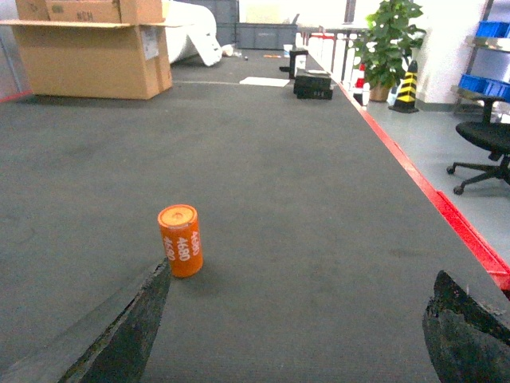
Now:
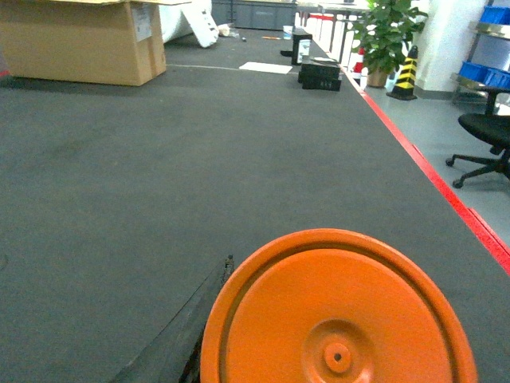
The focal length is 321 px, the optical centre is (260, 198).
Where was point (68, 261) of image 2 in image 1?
[83, 231]
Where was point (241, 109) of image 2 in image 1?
[238, 116]
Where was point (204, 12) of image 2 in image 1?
[208, 34]
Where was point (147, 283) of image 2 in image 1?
[148, 247]
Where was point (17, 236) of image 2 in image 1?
[42, 214]
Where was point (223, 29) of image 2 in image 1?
[227, 49]
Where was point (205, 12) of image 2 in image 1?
[210, 34]
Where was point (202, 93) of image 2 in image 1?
[204, 104]
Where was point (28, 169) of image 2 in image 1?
[49, 166]
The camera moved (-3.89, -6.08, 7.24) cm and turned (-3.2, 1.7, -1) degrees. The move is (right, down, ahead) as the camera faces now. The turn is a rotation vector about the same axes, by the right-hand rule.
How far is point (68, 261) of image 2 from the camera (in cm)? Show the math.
In image 1: (83, 231)
Lens distortion: small
Without the rotation = (83, 231) rotated by (3.2, -1.7, 1) degrees = (71, 210)
Shift in y = 210 - 261 = -51 px
Pixels from centre = 210 - 198 = 12 px
Depth = (focal length * move down - pixels from centre * move ahead) / shift = (321 * (-6.08) - 12 * 7.24) / (-51) = (-1951.68 - 86.88) / (-51) = -2038.56 / (-51) = 40.0 cm
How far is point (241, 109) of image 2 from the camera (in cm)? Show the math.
In image 1: (238, 116)
Lens distortion: small
Without the rotation = (238, 116) rotated by (3.2, -1.7, 1) degrees = (230, 96)
Shift in y = 96 - 109 = -13 px
Pixels from centre = 96 - 198 = -102 px
Depth = (focal length * move down - pixels from centre * move ahead) / shift = (321 * (-6.08) - (-102) * 7.24) / (-13) = (-1951.68 - (-738.48)) / (-13) = -1213.2 / (-13) = 93.3 cm
